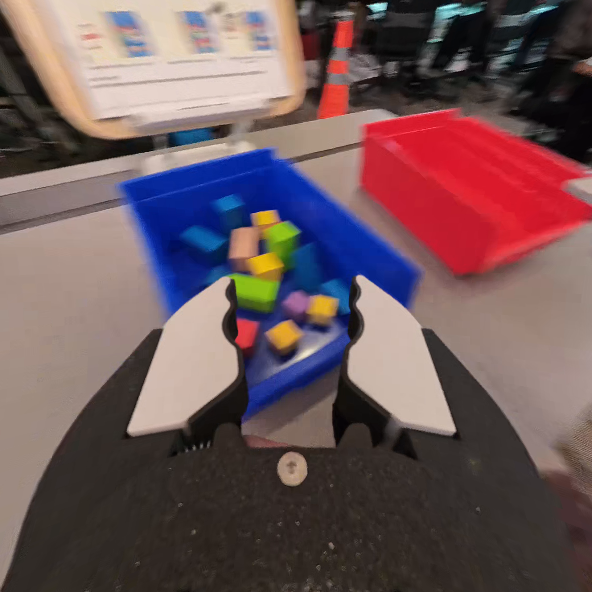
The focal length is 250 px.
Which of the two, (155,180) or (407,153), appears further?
(407,153)

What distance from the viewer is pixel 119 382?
7.0 centimetres

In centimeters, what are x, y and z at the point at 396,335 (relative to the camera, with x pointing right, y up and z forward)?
(3.5, -1.4, 8.7)

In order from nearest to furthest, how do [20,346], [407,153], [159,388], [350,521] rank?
[350,521] → [159,388] → [20,346] → [407,153]

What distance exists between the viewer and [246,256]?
328 millimetres

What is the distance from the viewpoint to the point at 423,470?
0.160ft

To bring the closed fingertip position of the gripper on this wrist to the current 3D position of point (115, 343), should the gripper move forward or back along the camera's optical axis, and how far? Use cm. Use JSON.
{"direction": "forward", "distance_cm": 14.3}

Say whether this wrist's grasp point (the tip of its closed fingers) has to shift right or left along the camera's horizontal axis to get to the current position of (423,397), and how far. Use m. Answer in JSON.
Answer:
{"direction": "right", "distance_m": 0.035}

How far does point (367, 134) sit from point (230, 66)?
0.23m

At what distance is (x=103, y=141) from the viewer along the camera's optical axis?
188.2 cm

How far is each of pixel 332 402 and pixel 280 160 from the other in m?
0.32

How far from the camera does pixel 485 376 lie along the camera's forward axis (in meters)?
0.28

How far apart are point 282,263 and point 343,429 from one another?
0.21m

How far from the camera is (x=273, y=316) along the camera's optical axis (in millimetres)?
311

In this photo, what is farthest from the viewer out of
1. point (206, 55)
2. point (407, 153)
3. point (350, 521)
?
point (407, 153)

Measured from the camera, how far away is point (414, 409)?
0.06 meters

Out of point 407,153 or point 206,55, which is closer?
point 206,55

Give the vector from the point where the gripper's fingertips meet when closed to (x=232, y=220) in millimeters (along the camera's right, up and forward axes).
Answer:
(-89, 98, 209)

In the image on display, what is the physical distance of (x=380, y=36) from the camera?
6.898 feet

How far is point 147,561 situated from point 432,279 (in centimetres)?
39.2

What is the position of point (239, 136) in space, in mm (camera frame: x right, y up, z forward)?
(-112, 314, 487)

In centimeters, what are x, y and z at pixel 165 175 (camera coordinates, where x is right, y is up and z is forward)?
(-16.3, 15.0, 30.9)

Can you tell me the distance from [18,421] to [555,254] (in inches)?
28.26

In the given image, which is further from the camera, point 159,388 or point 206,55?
point 206,55

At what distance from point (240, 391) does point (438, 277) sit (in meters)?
0.37

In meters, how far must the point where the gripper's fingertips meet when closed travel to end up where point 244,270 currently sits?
0.22

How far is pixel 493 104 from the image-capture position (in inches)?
106.93
